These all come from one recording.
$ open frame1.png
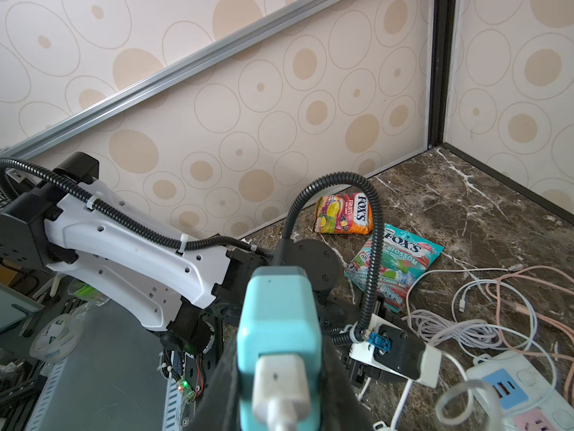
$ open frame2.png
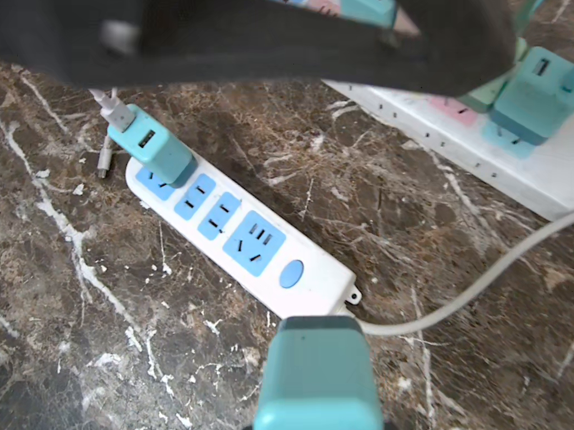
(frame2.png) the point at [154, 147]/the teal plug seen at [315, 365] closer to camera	The teal plug seen at [315, 365]
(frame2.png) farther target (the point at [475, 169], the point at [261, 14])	The point at [475, 169]
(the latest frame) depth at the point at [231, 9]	6.9 centimetres
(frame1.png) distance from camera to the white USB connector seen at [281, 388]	6.1 centimetres
